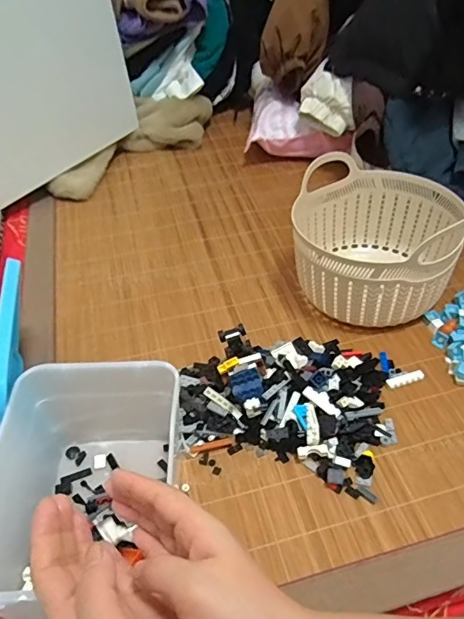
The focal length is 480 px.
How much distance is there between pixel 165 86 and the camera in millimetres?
1096

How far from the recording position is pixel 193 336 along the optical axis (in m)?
0.663

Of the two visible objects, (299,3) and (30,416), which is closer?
(30,416)

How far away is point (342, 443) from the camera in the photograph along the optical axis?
1.653ft

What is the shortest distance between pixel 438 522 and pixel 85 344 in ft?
1.591

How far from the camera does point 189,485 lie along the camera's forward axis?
0.490 m

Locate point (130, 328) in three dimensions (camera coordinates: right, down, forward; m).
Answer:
(-0.140, 0.028, 0.683)

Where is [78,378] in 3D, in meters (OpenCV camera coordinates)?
(-0.148, 0.068, 0.474)

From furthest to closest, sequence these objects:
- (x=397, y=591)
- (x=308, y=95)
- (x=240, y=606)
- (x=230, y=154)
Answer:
(x=230, y=154) > (x=308, y=95) > (x=397, y=591) > (x=240, y=606)

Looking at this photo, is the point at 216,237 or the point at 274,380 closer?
the point at 274,380

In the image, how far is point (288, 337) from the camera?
0.646 metres

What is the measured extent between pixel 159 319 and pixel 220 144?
0.549 metres

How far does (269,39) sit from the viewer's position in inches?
37.11

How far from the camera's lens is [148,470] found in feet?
1.660

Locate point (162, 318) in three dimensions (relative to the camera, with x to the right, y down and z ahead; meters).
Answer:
(-0.097, 0.014, 0.694)

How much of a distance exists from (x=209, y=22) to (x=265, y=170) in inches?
13.59

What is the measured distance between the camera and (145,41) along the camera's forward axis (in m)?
1.017

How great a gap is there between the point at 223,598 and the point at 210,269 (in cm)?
58.0

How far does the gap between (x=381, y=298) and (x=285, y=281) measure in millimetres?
185

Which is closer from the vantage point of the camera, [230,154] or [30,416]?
[30,416]

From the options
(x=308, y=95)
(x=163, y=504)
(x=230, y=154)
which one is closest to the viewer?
(x=163, y=504)

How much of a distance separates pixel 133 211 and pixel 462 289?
582 millimetres

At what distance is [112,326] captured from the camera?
688 millimetres
